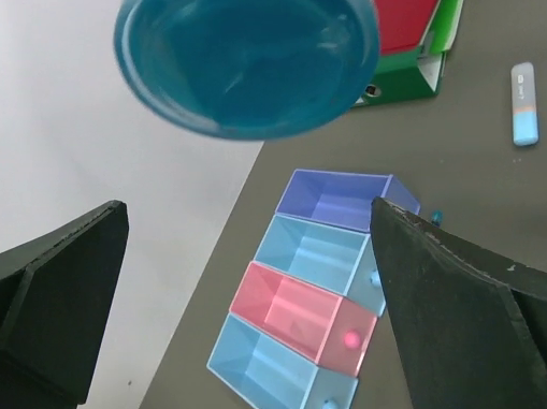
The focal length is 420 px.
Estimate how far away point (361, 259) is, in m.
0.456
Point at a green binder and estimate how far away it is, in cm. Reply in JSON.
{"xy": [408, 74], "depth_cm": 57.1}
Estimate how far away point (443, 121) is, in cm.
55.9
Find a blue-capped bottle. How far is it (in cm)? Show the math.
Position in the image: (246, 35)
Edge pixels: (117, 18), (375, 18)
Size in the image = 375 - 117 = 258 px
True size ~ 5.9 cm
Depth = focal length * true size / size in the image = 420 * 5.9 / 258 = 9.6 cm
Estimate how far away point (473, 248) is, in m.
0.098
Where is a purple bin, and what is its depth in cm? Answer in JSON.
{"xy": [330, 198], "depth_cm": 62.6}
